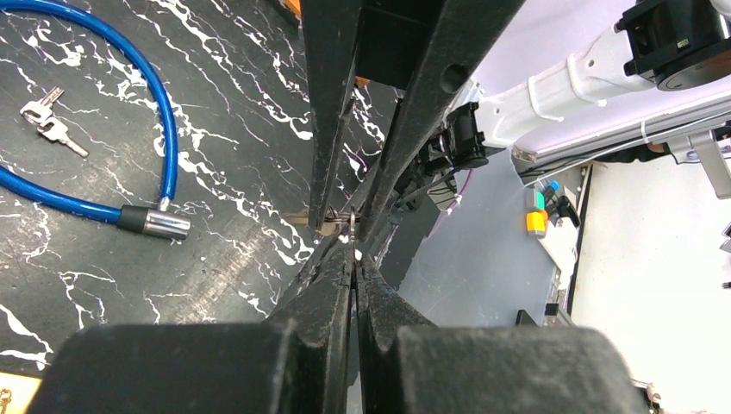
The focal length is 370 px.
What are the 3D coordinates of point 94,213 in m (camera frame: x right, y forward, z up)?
(-0.234, 0.326, -0.003)

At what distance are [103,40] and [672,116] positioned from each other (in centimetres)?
85.6

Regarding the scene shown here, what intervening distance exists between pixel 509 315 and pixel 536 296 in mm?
126

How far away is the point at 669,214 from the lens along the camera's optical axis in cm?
229.6

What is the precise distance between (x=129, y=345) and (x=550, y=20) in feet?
2.698

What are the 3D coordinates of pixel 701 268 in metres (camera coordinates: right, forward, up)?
(1.863, 2.001, -0.316)

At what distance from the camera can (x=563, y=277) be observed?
0.908m

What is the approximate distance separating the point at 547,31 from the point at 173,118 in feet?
2.192

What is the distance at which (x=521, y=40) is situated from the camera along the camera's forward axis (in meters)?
0.719

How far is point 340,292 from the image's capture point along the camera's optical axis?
9.8cm

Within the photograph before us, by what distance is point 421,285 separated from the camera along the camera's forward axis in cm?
58.5

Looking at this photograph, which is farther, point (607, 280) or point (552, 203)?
point (607, 280)

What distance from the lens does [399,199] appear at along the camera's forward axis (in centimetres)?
58.6

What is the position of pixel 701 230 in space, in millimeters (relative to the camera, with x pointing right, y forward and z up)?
(1968, 2114, -115)

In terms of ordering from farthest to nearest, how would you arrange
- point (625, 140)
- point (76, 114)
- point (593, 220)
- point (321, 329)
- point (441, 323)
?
point (593, 220), point (625, 140), point (441, 323), point (76, 114), point (321, 329)

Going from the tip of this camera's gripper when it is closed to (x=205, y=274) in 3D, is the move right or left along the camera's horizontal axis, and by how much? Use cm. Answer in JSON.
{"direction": "left", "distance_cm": 15.7}

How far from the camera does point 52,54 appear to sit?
34.1 cm

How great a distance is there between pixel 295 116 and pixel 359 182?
130mm

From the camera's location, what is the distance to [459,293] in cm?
64.1

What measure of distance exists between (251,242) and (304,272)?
0.077 metres

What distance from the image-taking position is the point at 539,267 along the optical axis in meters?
0.841

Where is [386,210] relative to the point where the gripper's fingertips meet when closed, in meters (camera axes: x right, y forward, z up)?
(0.045, 0.421, 0.019)

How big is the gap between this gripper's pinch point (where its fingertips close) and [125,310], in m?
0.290

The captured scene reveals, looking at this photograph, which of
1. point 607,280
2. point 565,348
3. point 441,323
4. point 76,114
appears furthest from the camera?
point 607,280

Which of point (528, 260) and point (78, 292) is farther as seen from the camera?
point (528, 260)

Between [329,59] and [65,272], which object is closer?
[329,59]

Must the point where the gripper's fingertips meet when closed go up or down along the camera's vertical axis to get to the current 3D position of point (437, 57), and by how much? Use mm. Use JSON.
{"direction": "up", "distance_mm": 66}
